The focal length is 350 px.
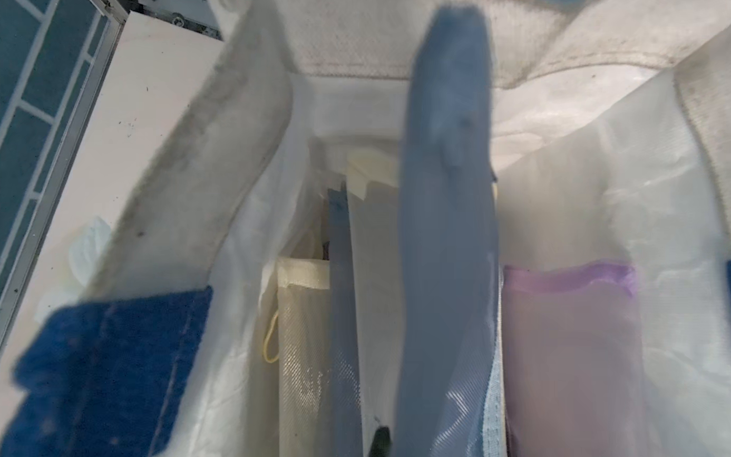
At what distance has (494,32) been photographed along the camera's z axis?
9.3 centimetres

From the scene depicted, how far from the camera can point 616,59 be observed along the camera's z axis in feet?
0.32

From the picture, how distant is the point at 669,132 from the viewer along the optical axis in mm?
101

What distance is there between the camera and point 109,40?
1.135 ft

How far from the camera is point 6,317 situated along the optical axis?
323 mm

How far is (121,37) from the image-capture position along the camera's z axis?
0.33 meters

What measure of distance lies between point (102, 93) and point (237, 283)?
313mm

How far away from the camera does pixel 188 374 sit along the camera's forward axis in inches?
3.82

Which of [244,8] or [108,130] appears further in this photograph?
[108,130]

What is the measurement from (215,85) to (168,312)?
4.9 cm

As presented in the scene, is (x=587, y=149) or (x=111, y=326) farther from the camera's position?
(x=587, y=149)

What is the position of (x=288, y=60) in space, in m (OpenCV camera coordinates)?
(-0.020, -0.042, 0.097)

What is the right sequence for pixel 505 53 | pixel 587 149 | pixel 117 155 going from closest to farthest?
pixel 505 53 < pixel 587 149 < pixel 117 155

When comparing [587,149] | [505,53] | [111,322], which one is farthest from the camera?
[587,149]

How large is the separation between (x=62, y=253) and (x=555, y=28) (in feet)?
1.22

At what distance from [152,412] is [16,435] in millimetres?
23

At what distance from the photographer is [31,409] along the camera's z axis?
0.07 m

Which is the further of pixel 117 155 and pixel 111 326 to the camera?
pixel 117 155

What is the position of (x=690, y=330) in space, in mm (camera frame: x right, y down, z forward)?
(106, 31, 106)

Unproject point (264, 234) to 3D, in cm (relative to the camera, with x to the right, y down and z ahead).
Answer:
(-3.1, 0.2, 11.7)

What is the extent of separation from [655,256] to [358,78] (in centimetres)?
11.4

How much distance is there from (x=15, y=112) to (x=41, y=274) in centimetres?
12.4

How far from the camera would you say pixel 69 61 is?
1.110ft
